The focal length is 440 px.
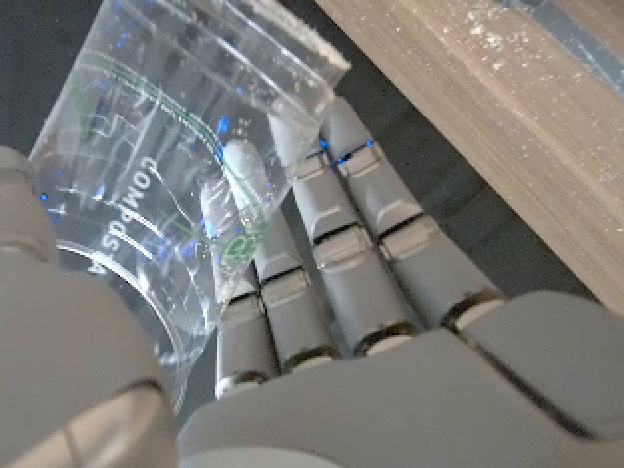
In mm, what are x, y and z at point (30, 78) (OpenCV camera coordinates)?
(-440, -225, 638)

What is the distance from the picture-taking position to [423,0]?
11.20 inches

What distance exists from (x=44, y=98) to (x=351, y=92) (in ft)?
1.54

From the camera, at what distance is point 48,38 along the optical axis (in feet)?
2.08

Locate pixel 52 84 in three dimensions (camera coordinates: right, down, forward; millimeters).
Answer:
(-393, -209, 622)

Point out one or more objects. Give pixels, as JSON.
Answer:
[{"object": "clear plastic cup", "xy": [174, 144]}]

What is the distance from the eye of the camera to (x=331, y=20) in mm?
501

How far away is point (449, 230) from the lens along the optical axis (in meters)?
0.46

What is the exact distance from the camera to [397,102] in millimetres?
485

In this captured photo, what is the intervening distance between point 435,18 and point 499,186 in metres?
0.19

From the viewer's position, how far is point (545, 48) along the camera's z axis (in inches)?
8.71

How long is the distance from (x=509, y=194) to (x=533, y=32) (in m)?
0.23

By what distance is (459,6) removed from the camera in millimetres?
255

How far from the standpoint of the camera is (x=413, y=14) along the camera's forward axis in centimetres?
31.1
